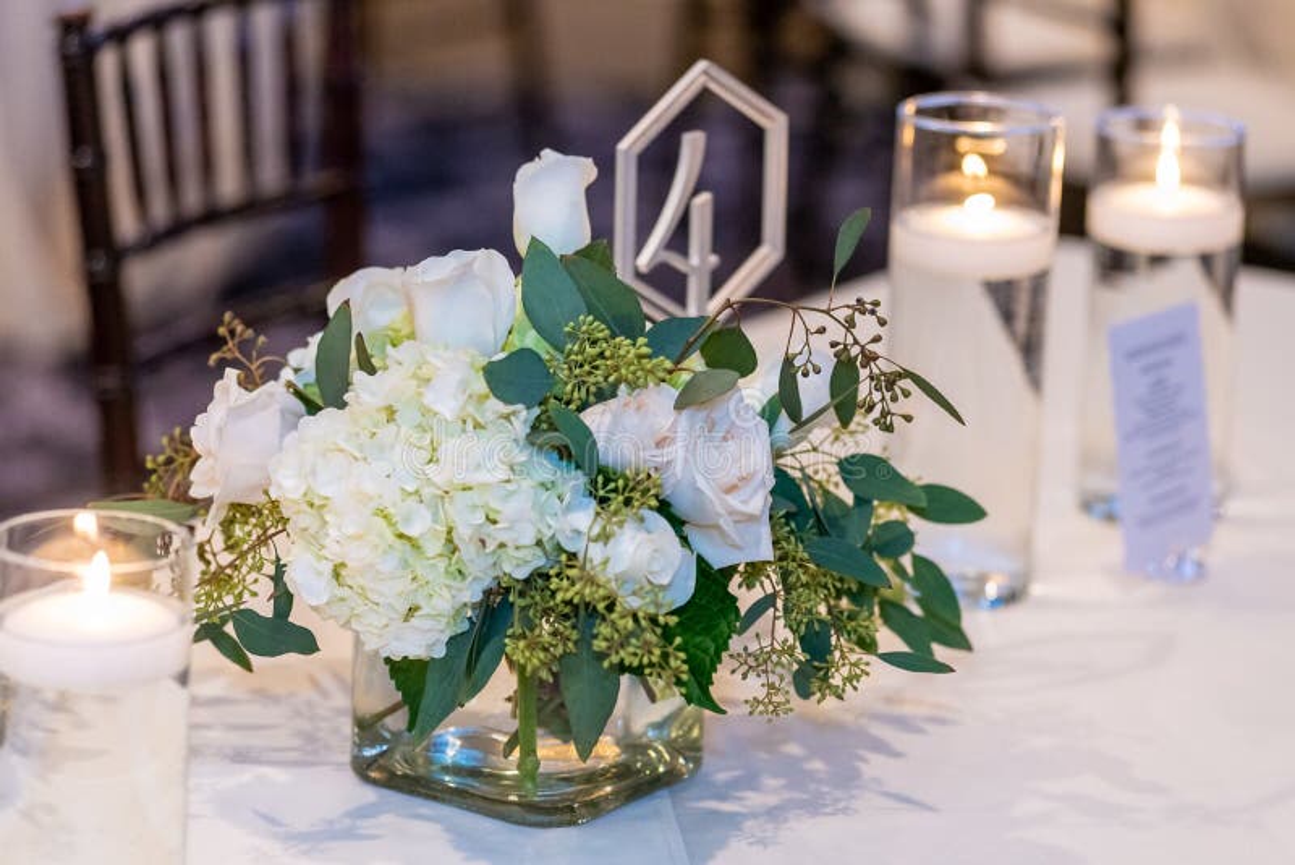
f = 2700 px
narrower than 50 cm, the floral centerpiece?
yep
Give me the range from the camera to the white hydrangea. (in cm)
106.8
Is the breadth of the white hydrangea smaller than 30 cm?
yep
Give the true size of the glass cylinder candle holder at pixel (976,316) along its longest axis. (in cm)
26.0
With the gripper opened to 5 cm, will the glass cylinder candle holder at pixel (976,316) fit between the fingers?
nope
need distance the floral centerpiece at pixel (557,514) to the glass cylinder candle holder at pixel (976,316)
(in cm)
36.2
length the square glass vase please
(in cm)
15.0
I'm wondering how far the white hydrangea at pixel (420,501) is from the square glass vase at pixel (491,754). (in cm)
14.6
